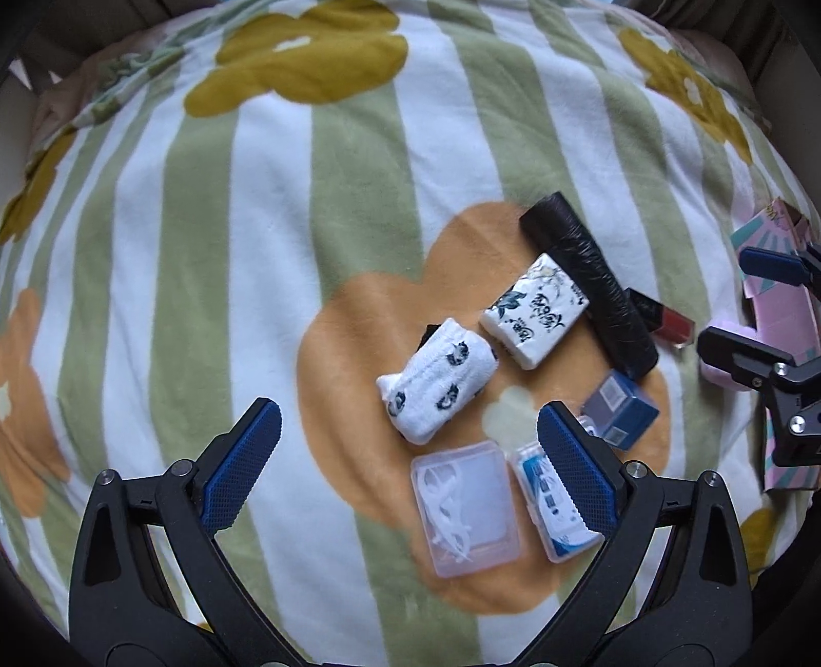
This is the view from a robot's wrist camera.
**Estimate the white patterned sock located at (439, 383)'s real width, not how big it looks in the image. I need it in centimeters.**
Approximately 3.9cm.

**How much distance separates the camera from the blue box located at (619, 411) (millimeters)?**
Depth: 158mm.

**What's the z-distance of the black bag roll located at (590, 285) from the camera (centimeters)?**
The camera is 19.0cm from the black bag roll located at (590, 285).

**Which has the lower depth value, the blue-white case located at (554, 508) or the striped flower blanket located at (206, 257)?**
Pretty sure it's the blue-white case.

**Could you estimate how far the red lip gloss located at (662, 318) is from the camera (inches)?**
About 7.5in.

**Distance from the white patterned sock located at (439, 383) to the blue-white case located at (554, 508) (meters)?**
About 0.107m.

